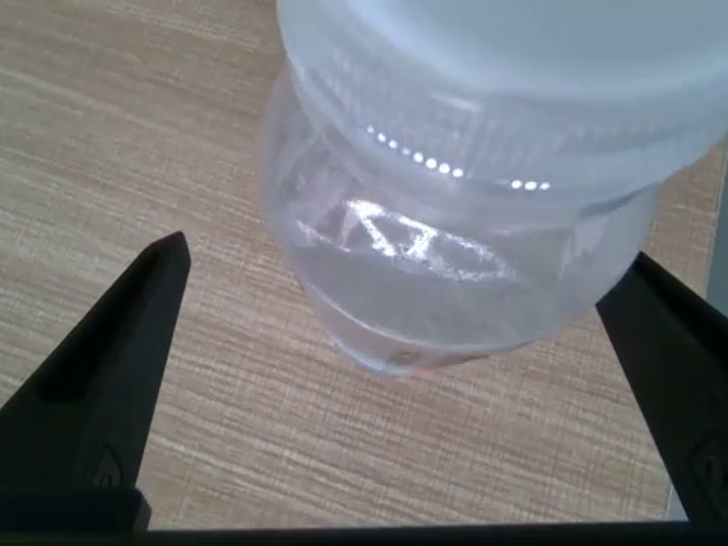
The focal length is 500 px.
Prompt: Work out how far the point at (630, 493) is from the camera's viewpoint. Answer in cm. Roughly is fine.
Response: 21 centimeters

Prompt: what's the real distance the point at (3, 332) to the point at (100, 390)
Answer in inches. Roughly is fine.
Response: 8 inches

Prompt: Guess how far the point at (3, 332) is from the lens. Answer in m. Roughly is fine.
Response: 0.22 meters

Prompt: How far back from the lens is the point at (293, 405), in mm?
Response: 214 millimeters

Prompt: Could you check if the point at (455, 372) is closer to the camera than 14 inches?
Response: yes

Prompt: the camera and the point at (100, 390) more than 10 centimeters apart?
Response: no

